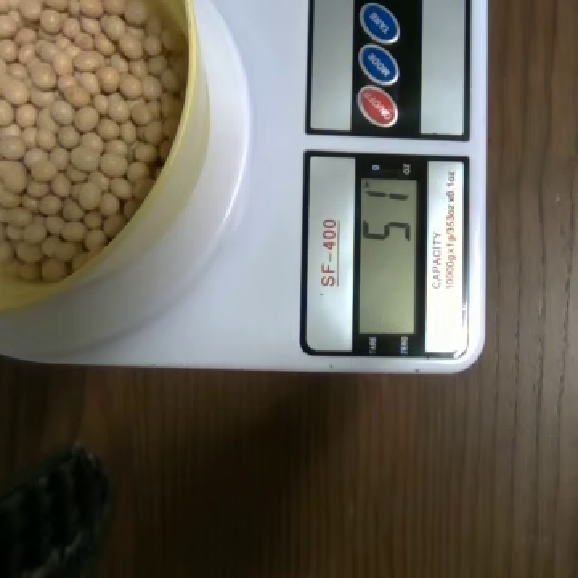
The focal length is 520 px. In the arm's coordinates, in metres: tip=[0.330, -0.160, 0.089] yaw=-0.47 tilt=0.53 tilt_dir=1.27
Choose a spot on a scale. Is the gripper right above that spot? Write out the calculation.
Scale: pixel (312, 270)
Going straight down, the gripper lands at: (373, 399)
Offset right in the image: about -0.020 m
Offset up in the image: about 0.045 m
Image right, in the arm's axes = (cos(yaw), sin(yaw)) = (cos(-0.47), sin(-0.47)) = (0.892, -0.453)
Image up, in the arm's axes = (-sin(yaw), cos(yaw)) = (0.453, 0.892)
Move = offset right * image right + offset up * image up = -0.020 * (0.892, -0.453) + 0.045 * (0.453, 0.892) = (0.003, 0.049) m
New position = tip + move = (0.330, -0.160) + (0.003, 0.049) = (0.333, -0.111) m
Length of the move = sqrt(0.003^2 + 0.049^2) = 0.049 m
Lined up (within 0.02 m)? 0.049 >= 0.02, so no
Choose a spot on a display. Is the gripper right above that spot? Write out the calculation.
Display: pixel (387, 195)
Going straight down, the gripper lands at: (373, 399)
Offset right in the image: about 0.004 m
Offset up in the image: about 0.071 m
Image right, in the arm's axes = (cos(yaw), sin(yaw)) = (cos(-0.47), sin(-0.47)) = (0.892, -0.453)
Image up, in the arm's axes = (-sin(yaw), cos(yaw)) = (0.453, 0.892)
Move = offset right * image right + offset up * image up = 0.004 * (0.892, -0.453) + 0.071 * (0.453, 0.892) = (0.036, 0.062) m
New position = tip + move = (0.330, -0.160) + (0.036, 0.062) = (0.366, -0.098) m
Length of the move = sqrt(0.036^2 + 0.062^2) = 0.072 m
Lined up (within 0.02 m)? 0.072 >= 0.02, so no
